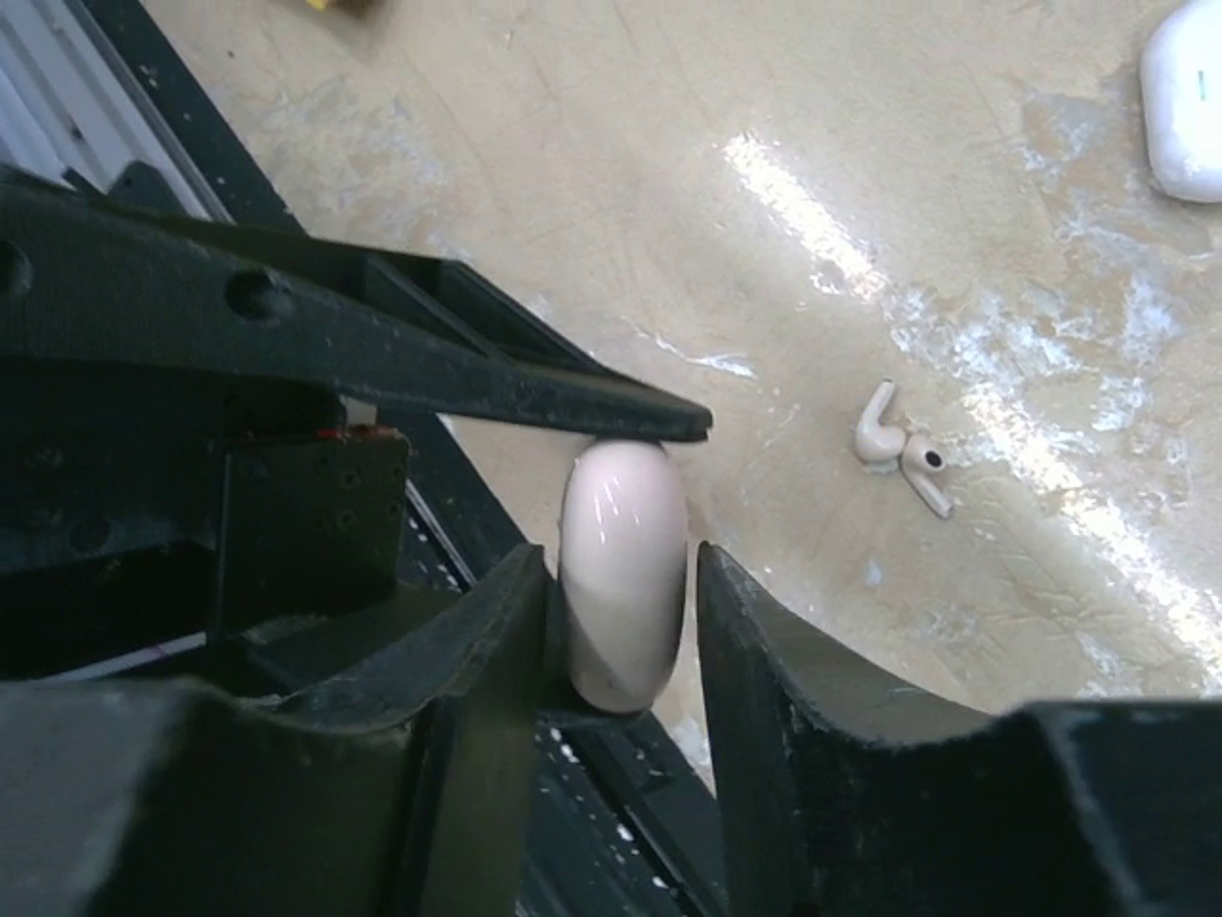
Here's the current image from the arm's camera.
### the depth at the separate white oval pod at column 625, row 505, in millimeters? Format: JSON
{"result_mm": 134}

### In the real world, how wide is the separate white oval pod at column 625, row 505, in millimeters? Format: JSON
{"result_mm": 23}

